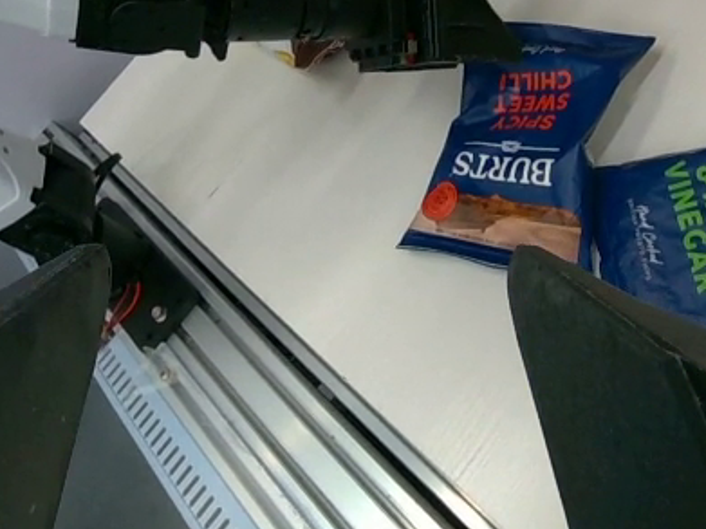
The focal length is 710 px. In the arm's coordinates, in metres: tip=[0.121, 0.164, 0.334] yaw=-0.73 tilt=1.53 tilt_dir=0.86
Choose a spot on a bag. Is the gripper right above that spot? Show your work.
Bag: at (510, 186)
Spot straight below the gripper: (622, 521)
Gap right in the image ~ -0.016 m
Gap up in the image ~ 0.203 m
Image right, in the arm's axes = (cos(yaw), sin(yaw)) = (cos(-0.73), sin(-0.73)) = (0.745, -0.667)
Image up, in the arm's axes = (-sin(yaw), cos(yaw)) = (0.667, 0.745)
Move = gap right * image right + gap up * image up = -0.016 * (0.745, -0.667) + 0.203 * (0.667, 0.745) = (0.123, 0.162) m
New position = tip + move = (0.121, 0.164) + (0.123, 0.162) = (0.244, 0.326) m
Length of the move = sqrt(0.123**2 + 0.162**2) = 0.203 m
Lined up (within 0.02 m)? 0.203 >= 0.02, so no
